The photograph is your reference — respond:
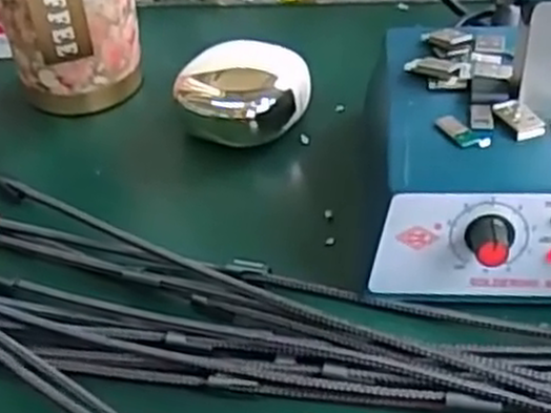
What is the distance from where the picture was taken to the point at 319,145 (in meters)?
0.42

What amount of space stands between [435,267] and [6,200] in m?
0.20

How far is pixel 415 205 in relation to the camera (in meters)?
0.30

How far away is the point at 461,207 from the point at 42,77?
0.781 feet

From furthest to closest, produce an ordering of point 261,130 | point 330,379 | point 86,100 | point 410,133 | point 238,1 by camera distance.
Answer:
1. point 238,1
2. point 86,100
3. point 261,130
4. point 410,133
5. point 330,379

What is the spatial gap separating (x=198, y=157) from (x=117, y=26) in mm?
79

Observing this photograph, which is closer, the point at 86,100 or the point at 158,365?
the point at 158,365

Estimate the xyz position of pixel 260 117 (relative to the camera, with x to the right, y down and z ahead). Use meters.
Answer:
(-0.007, -0.043, 0.402)

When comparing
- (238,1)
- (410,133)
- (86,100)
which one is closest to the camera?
(410,133)

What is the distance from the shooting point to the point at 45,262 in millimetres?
352

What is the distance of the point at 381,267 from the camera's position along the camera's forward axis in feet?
1.03

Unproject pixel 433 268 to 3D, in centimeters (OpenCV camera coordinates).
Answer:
(5.9, 2.3, 31.2)

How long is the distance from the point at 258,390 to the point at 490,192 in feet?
0.35

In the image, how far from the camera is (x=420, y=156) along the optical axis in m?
0.31

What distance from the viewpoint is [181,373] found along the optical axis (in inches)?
11.81

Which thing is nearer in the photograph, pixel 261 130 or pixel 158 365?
pixel 158 365

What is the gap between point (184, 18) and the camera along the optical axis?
21.00 inches

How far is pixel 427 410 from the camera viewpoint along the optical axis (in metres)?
0.28

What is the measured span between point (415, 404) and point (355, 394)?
2.0 centimetres

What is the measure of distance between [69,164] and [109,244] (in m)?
0.12

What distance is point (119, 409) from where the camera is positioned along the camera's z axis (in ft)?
0.95

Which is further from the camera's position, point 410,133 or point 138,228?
point 138,228

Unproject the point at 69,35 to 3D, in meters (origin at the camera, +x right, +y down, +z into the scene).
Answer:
(-0.096, -0.080, 0.385)
